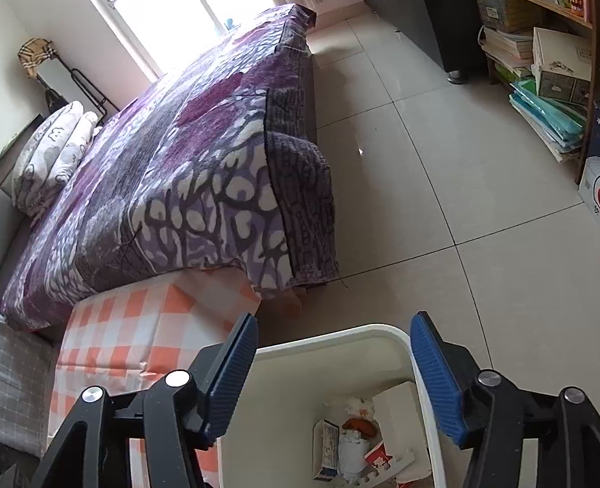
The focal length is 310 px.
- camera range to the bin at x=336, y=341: 29 cm
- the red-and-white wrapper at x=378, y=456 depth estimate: 38 cm
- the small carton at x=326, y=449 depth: 41 cm
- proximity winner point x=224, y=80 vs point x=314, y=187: Point x=314, y=187
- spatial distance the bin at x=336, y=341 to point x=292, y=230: 20 cm
